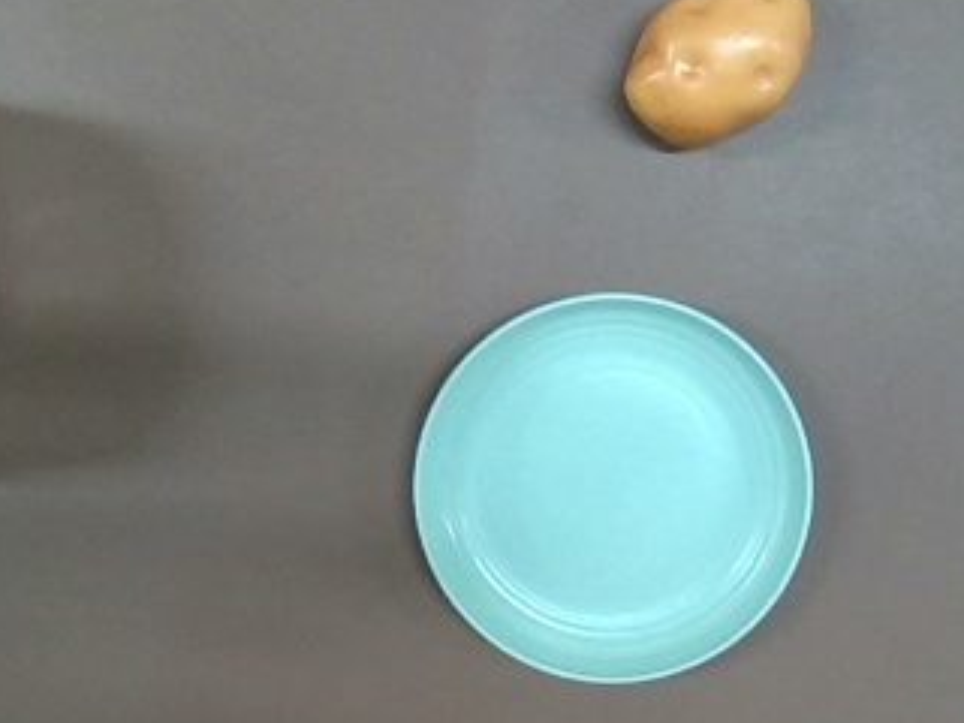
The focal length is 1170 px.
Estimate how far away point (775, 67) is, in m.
0.515
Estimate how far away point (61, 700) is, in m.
0.631
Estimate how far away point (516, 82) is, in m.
0.566
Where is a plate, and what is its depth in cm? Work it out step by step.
Location: (610, 468)
Edge pixels: (414, 489), (811, 489)
Size in the image = 811 − 414 = 397 px
Actual size ≈ 19.8 cm
Distance from the camera = focal length × actual size ÷ size in the image = 1170 × 19.8 ÷ 397 = 58.4 cm
